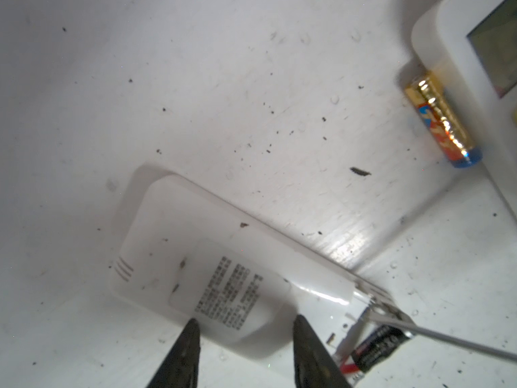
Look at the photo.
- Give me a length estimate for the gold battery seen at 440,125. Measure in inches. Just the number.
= 1.6
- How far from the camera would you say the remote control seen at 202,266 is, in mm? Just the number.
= 90
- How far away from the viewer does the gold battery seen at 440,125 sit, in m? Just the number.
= 0.093
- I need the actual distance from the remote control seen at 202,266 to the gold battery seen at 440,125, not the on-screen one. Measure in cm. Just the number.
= 11.1
